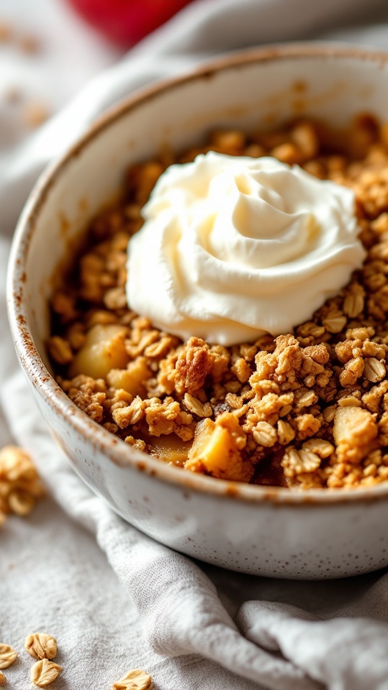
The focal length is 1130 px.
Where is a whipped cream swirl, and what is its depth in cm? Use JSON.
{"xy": [240, 249], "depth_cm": 35.0}
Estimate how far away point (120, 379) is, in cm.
34.8
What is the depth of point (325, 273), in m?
0.352
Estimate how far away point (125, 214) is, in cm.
40.8
